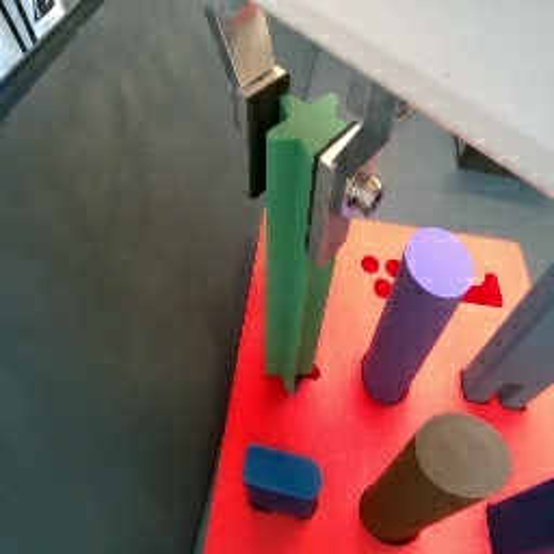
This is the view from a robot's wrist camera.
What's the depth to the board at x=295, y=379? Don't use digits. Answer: two hundred forty-one millimetres
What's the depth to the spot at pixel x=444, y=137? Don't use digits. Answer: four hundred forty millimetres
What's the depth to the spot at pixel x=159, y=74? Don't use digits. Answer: two hundred ninety-one millimetres
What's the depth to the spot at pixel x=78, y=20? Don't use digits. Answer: two hundred ninety-seven millimetres
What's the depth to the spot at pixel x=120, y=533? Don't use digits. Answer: two hundred three millimetres
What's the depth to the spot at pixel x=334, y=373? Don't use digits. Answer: two hundred forty-four millimetres
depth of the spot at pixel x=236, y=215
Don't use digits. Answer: three hundred twenty-nine millimetres
